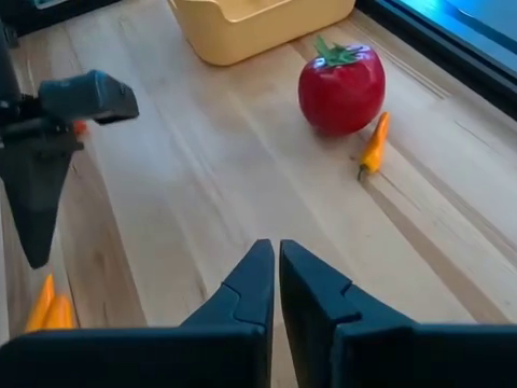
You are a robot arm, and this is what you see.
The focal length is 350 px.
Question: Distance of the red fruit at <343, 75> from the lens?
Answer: Around 24.3cm.

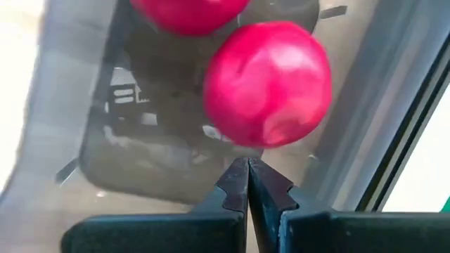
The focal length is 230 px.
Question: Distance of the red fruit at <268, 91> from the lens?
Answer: Around 10.2cm.

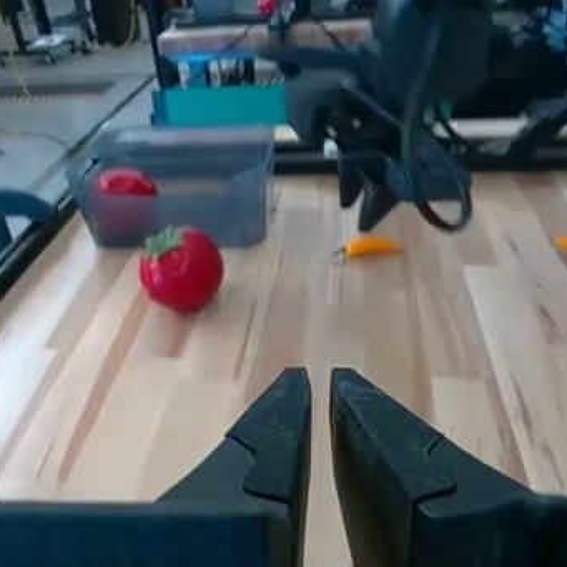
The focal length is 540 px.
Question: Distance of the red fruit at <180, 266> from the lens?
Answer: Around 41.4cm.

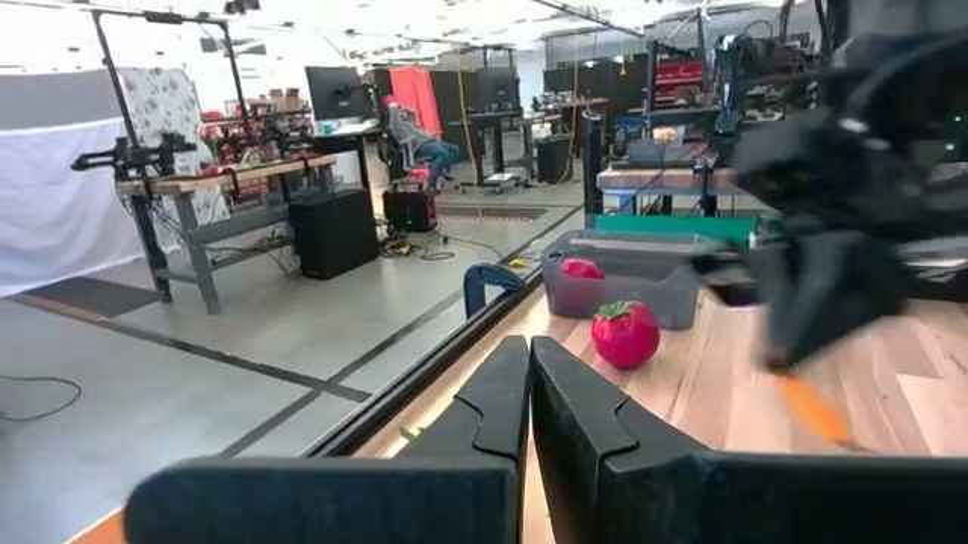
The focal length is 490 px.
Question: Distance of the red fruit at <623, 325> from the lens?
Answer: Around 47.8cm.

